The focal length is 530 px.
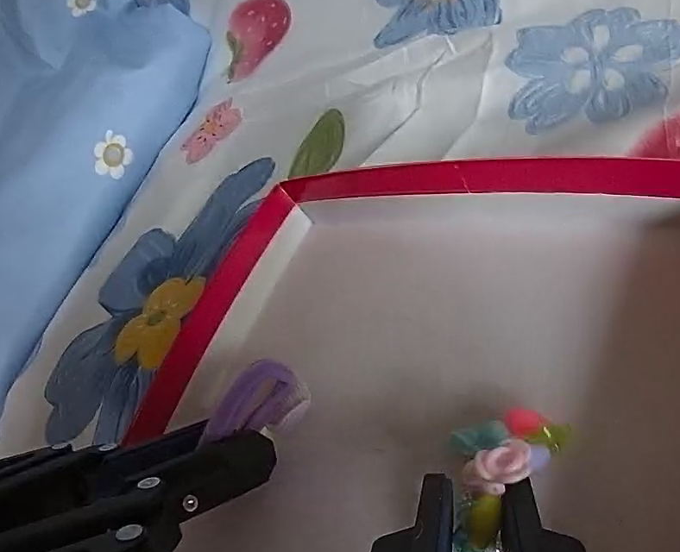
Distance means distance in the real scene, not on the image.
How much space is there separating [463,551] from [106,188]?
532 millimetres

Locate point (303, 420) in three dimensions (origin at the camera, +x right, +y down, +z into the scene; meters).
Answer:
(-0.014, 0.051, 0.187)

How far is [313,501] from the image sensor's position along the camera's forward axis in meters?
0.162

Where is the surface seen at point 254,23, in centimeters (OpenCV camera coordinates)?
(-10.5, -27.3, 53.0)

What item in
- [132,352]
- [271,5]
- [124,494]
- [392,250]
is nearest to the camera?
[124,494]

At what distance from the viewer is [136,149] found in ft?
1.802

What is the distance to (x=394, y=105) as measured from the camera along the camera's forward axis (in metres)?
0.338

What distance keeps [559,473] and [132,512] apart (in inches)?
4.50

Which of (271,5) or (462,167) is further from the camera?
(271,5)

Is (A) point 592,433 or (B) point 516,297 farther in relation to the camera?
(B) point 516,297

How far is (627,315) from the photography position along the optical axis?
0.457ft

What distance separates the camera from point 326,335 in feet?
0.682

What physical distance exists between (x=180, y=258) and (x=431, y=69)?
0.722 feet

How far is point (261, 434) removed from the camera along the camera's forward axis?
0.171 m

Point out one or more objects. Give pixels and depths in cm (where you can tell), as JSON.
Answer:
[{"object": "box floor", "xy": [542, 314], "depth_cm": 15.8}, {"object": "hair tie", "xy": [270, 396]}]

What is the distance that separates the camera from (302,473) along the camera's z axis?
0.172 meters

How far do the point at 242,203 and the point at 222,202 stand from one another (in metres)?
0.034

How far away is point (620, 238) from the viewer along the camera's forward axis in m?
0.156
